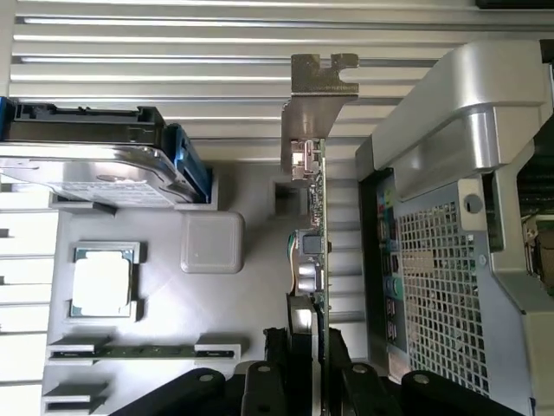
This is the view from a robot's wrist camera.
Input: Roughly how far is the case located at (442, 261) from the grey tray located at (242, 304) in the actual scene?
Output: It's about 165 mm.
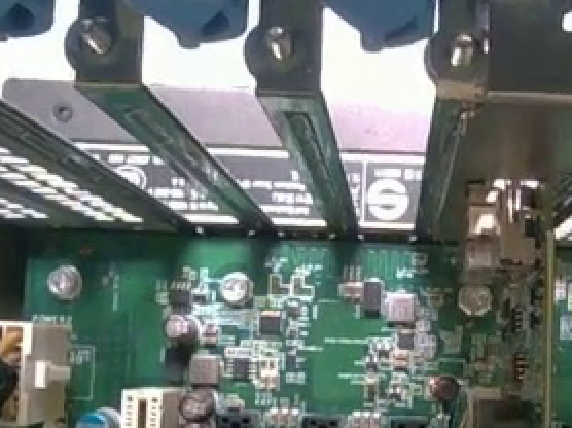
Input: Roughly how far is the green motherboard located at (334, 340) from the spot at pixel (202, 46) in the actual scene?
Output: It's about 115 mm.
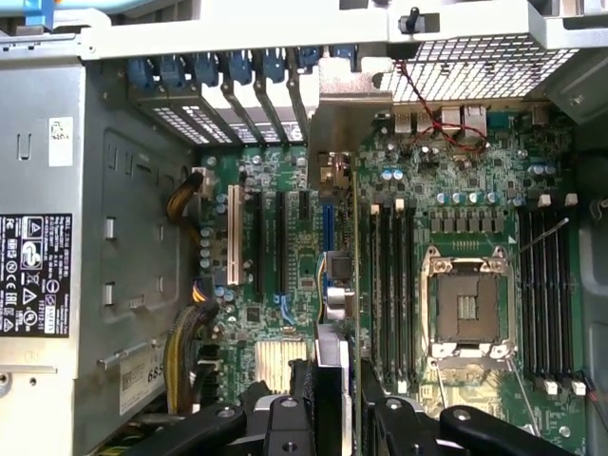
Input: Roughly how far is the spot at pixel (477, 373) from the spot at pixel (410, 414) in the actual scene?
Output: It's about 257 mm.
